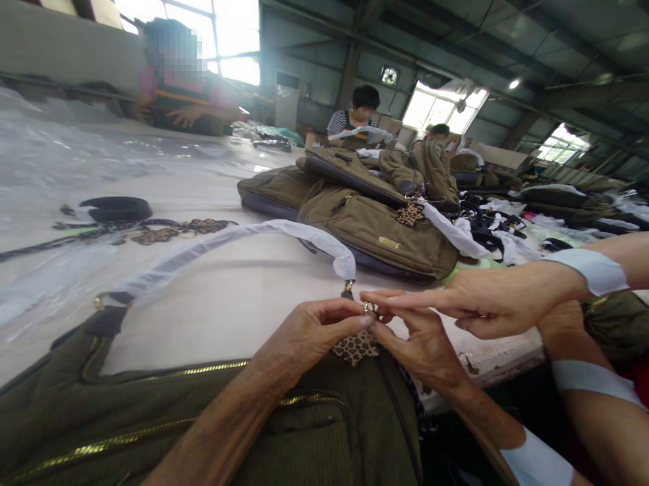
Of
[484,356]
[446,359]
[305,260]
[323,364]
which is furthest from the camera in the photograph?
[305,260]

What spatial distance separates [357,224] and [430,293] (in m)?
0.214

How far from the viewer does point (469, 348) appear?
292mm

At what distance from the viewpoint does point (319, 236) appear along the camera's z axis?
1.095 ft

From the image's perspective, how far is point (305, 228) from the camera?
13.47 inches

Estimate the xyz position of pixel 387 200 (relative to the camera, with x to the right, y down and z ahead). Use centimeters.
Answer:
(12.8, -11.5, 41.1)

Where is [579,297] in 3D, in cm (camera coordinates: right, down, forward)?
(23.4, 6.7, 15.9)

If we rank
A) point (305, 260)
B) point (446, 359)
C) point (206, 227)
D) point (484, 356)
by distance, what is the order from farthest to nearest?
point (206, 227) → point (305, 260) → point (484, 356) → point (446, 359)

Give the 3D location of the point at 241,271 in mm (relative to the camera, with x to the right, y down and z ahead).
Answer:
(-139, 64, 395)

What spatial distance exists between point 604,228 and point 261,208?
1438 millimetres

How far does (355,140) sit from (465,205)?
1100mm

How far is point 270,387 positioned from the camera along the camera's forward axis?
16.9cm

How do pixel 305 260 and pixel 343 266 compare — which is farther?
pixel 305 260

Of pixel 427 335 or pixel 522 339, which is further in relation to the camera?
pixel 522 339

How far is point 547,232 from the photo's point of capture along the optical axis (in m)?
0.711

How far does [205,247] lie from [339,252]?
19.9cm

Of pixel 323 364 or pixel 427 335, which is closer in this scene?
pixel 427 335

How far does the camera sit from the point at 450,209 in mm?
448

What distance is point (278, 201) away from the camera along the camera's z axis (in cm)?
49.1

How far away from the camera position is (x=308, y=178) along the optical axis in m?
0.532

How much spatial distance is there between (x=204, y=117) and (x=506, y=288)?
1.728 m

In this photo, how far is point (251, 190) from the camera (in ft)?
1.646

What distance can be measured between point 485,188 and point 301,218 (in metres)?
1.422
